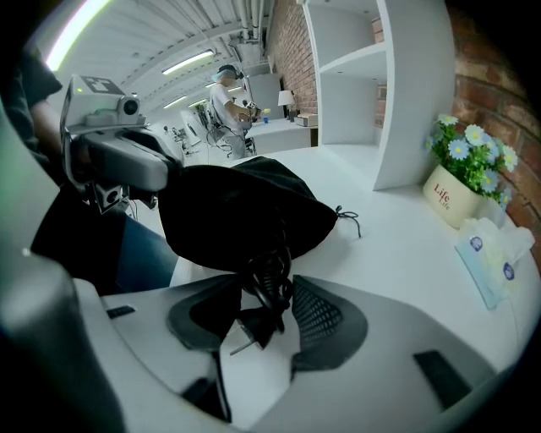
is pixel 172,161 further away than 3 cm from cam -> Yes.
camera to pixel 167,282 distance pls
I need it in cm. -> 15.0 cm.
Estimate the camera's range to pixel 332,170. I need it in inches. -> 11.3 in.
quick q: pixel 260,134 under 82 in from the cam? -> Yes.
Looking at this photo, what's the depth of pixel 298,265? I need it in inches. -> 5.8 in.
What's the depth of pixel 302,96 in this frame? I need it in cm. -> 109.1 cm.
